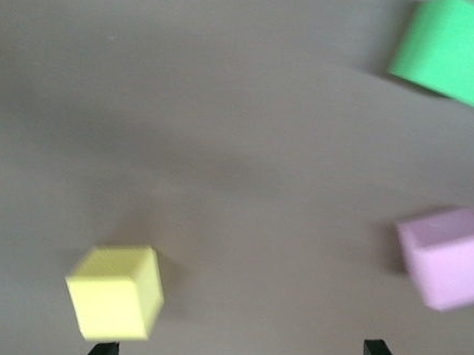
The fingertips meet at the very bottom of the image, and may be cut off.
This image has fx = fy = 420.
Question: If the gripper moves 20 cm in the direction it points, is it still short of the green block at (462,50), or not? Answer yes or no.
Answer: no

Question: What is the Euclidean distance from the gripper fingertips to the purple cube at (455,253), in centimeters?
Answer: 24.7

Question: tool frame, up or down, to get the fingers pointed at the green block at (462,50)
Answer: up

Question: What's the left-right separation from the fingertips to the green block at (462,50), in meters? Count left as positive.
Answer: -0.148

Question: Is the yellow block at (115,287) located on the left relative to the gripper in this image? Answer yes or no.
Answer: yes

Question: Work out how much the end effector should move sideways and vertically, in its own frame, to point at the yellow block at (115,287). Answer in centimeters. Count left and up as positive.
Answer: [12.0, -3.9]

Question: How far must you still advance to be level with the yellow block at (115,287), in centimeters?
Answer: 18.9

